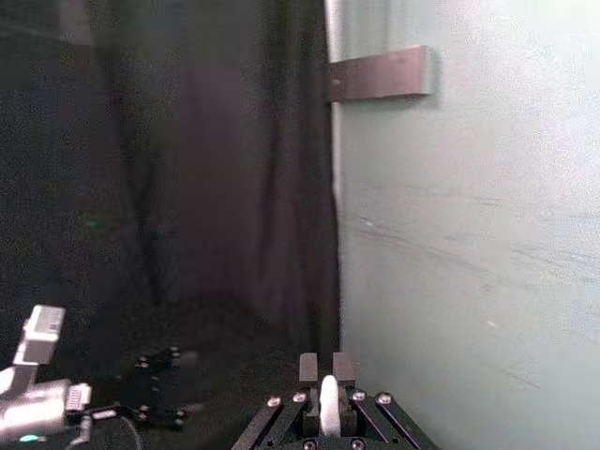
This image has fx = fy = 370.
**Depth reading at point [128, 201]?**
79 cm

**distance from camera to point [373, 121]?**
82 cm

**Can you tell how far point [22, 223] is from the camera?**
70 cm

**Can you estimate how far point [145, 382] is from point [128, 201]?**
44 cm

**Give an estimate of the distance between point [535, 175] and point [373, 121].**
35 cm

